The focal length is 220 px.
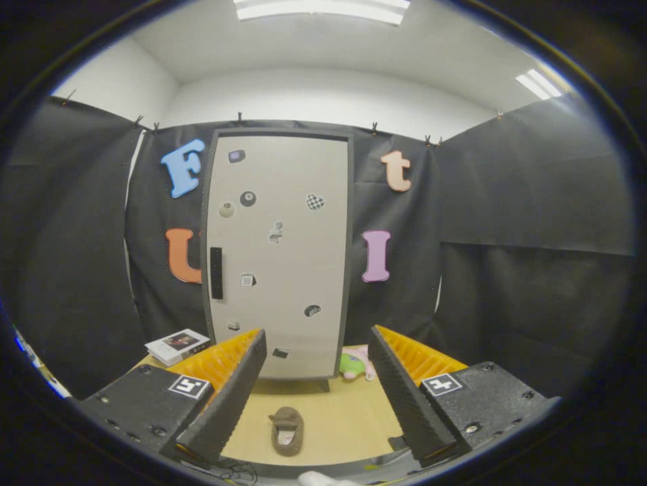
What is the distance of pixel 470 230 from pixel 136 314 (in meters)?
1.904

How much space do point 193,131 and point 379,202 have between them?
1.212m

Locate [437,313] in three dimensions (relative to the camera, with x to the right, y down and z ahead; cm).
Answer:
(72.4, 50.0, 115.8)

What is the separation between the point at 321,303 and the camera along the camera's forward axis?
1.818ft

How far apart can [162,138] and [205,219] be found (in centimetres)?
106.1

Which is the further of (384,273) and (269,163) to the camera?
(384,273)

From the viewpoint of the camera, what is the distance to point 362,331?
1164 mm

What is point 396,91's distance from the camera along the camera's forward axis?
3.947 ft

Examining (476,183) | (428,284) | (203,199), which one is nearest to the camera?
(203,199)

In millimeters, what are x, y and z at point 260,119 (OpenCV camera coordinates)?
(-377, -887, 1097)

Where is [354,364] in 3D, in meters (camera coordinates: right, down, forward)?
(0.135, 0.572, 0.759)

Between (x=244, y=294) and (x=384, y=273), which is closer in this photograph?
(x=244, y=294)

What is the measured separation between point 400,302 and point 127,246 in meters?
1.620

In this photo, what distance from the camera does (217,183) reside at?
1.628 feet

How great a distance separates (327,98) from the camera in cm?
115.7

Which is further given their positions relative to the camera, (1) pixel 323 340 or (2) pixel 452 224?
(2) pixel 452 224

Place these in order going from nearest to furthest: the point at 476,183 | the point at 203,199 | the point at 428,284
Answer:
the point at 203,199 < the point at 476,183 < the point at 428,284

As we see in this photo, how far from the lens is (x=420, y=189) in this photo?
1181 millimetres

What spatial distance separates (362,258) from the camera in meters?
1.154

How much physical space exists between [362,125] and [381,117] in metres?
0.185

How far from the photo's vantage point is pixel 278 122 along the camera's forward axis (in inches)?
42.06

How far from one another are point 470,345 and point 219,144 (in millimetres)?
1480

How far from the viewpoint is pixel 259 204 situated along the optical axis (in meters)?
0.516
